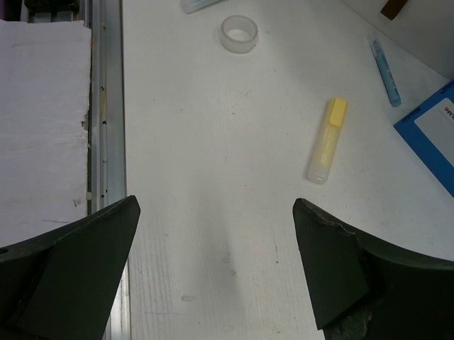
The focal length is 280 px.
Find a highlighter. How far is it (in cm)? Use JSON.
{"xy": [326, 150], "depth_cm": 32.7}
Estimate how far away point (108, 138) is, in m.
0.339
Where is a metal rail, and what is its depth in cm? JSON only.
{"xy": [106, 106], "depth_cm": 35.5}
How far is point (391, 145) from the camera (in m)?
0.349
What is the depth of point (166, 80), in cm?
36.2
